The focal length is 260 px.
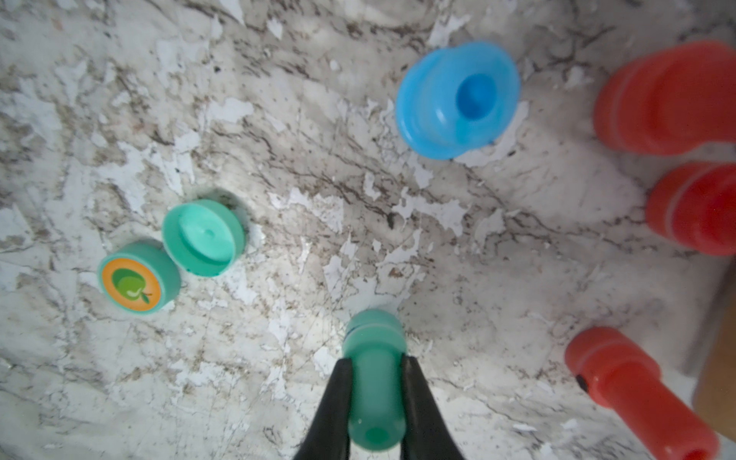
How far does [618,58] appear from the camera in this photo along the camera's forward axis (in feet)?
0.253

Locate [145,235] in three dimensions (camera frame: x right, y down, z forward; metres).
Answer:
(-0.087, 0.002, 0.100)

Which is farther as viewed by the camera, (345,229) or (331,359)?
(331,359)

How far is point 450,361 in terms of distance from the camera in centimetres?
11.6

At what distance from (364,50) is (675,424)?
14.0cm

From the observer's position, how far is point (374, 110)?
8.3 cm

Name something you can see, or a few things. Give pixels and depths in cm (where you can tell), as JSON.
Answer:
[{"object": "teal stamp", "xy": [374, 331]}, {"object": "apple-sticker cap", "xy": [138, 284], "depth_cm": 9.8}, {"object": "blue stamp", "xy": [458, 100]}]

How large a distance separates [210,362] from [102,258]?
0.060m

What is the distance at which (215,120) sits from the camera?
0.279 feet

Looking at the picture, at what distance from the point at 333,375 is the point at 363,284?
0.032 m

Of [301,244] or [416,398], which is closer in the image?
[416,398]

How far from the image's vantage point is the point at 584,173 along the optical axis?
88 millimetres

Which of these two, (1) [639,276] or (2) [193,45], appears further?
(1) [639,276]

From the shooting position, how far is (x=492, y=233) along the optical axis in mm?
96

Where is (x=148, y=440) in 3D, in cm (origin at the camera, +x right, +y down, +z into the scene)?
(-12.1, 10.7, 13.9)

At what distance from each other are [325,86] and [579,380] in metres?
0.141

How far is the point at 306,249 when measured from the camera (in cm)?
10.0

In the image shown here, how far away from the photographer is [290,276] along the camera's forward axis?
4.08 inches
